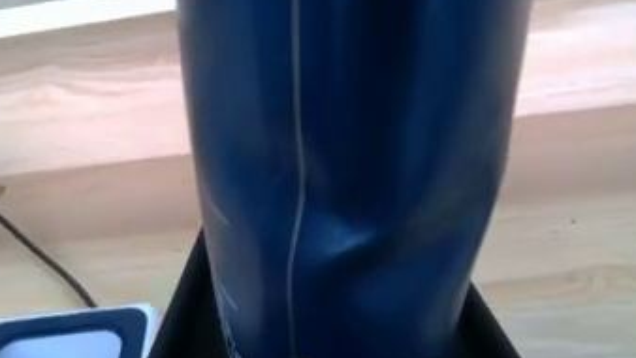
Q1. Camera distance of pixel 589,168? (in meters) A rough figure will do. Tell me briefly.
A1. The camera sees pixel 589,168 at a depth of 0.44 m.

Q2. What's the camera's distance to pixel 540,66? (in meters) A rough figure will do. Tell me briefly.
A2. Seen from the camera, pixel 540,66 lies at a depth of 0.47 m.

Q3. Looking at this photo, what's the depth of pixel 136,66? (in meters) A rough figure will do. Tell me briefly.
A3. The camera sees pixel 136,66 at a depth of 0.49 m.

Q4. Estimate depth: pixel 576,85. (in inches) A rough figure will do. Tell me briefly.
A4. Pixel 576,85 is at a depth of 19 in.

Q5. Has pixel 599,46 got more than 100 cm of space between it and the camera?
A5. no

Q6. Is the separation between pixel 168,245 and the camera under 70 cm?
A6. yes

